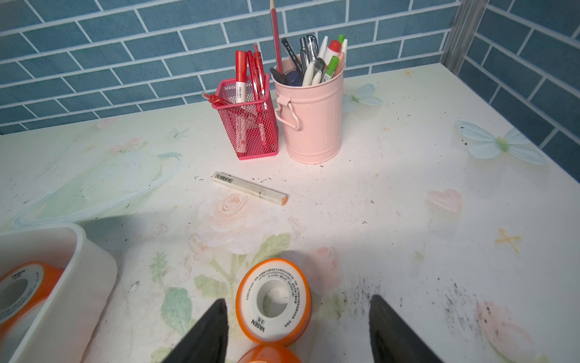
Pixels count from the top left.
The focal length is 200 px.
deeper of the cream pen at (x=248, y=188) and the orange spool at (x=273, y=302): the cream pen
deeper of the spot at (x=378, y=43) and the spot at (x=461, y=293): the spot at (x=378, y=43)
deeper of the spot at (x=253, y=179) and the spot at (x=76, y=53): the spot at (x=76, y=53)
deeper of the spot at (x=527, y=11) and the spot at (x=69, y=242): the spot at (x=527, y=11)
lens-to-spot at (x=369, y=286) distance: 21.2 cm
